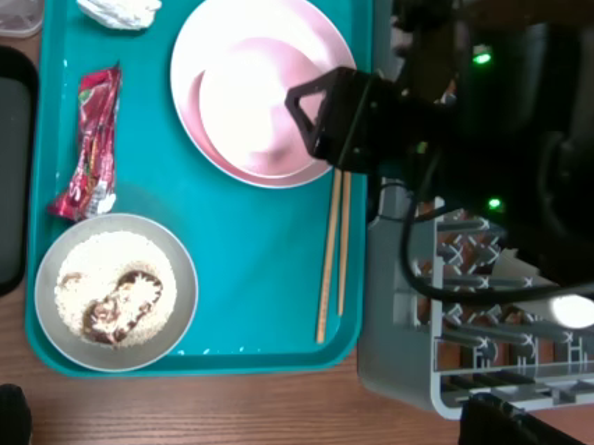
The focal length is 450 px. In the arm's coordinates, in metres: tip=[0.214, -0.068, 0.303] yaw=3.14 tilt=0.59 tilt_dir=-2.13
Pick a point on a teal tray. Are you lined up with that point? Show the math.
Teal tray: pixel (260, 282)
Where the gripper would land: (126, 302)
Offset right in the picture ~ 0.124 m
Offset up in the picture ~ 0.014 m
Picture right, in the arm's axes = (cos(yaw), sin(yaw)) = (cos(3.14), sin(3.14)) = (-1.000, 0.002)
Picture up, in the arm's axes = (-sin(yaw), cos(yaw)) = (-0.002, -1.000)
Move = offset right * picture right + offset up * picture up = 0.124 * (-1.000, 0.002) + 0.014 * (-0.002, -1.000) = (-0.124, -0.014) m
New position = tip + move = (0.214, -0.068) + (-0.124, -0.014) = (0.090, -0.082) m
Distance to move = sqrt((-0.124)**2 + (-0.014)**2) = 0.125 m
Lined up (within 0.02 m)? 0.125 >= 0.02, so no
